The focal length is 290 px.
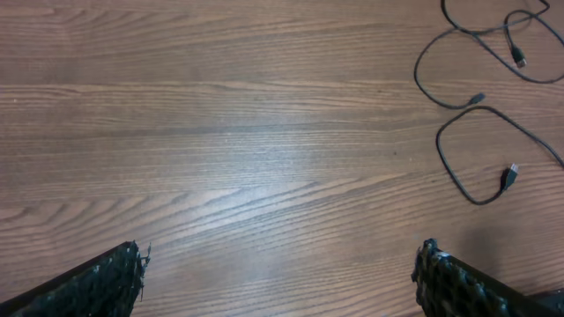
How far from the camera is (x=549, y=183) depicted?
19.71 inches

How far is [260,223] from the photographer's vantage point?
383mm

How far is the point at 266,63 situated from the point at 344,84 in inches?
5.14

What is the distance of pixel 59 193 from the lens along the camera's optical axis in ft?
1.13

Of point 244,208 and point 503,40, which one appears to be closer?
point 244,208

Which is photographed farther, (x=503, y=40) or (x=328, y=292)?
(x=503, y=40)

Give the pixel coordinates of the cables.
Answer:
[509,176]

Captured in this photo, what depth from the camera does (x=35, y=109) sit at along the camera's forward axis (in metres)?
0.36

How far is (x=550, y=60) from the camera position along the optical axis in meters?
0.59

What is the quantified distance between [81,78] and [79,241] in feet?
0.71

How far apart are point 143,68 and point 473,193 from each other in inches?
21.57

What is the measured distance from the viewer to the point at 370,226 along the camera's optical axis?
413 millimetres

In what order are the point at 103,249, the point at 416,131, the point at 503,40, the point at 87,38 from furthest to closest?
the point at 503,40 > the point at 416,131 > the point at 87,38 > the point at 103,249

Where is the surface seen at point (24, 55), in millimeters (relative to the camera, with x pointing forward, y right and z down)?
(380, -347, -140)

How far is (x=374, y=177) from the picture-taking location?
17.14 inches

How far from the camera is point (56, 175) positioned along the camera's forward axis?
349 millimetres

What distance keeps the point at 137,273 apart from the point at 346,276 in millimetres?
344

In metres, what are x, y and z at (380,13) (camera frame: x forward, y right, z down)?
(0.529, 0.181, -0.271)
